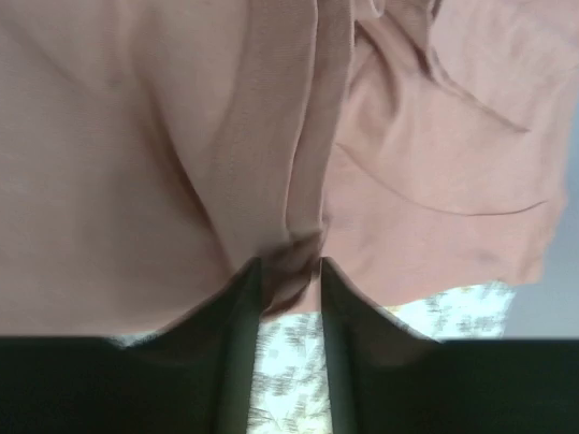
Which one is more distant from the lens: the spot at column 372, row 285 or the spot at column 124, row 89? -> The spot at column 372, row 285
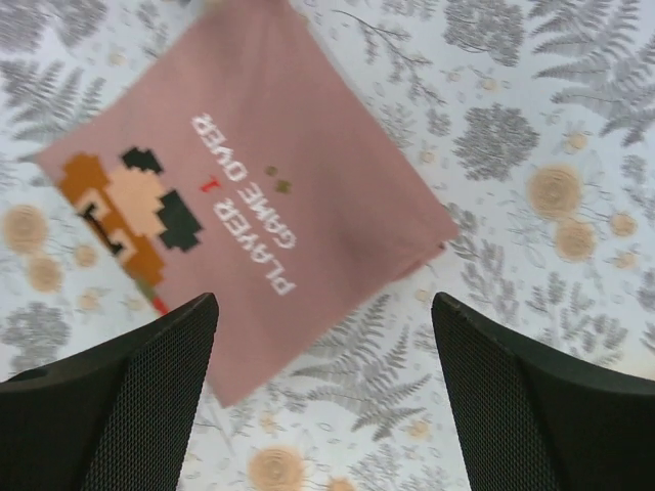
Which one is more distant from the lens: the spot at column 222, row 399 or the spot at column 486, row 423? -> The spot at column 222, row 399
